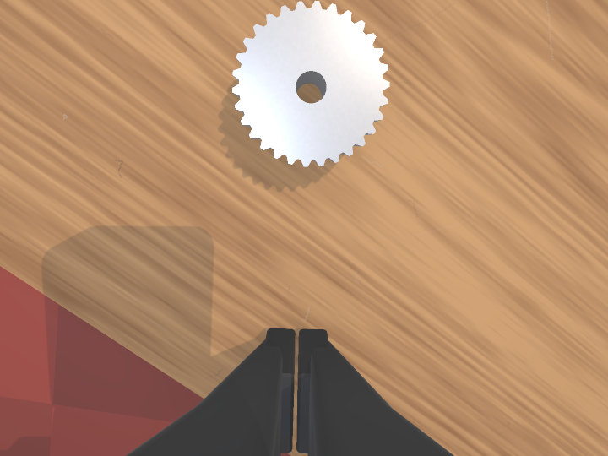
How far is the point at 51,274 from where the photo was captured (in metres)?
0.096

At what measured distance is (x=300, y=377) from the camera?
0.253ft

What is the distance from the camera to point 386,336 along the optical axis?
101mm

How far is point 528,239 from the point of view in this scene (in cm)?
9.6

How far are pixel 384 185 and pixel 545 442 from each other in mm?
86

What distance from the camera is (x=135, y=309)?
3.88 inches

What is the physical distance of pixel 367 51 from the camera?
0.235 ft

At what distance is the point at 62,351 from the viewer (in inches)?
4.00

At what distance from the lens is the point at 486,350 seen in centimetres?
10.2

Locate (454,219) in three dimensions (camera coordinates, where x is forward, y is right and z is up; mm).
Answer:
(95, 36, 2)

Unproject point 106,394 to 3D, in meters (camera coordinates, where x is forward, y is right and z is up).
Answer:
(0.104, -0.052, -0.044)
